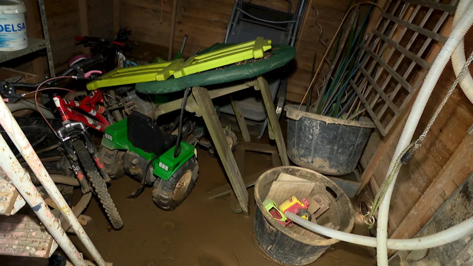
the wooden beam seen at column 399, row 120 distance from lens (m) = 1.5
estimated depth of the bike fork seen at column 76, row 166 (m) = 1.3
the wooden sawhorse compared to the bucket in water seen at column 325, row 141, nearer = wooden sawhorse
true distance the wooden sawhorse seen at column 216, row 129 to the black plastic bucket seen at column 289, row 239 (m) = 0.6
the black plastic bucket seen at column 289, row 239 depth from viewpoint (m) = 1.3
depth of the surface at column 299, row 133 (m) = 1.7
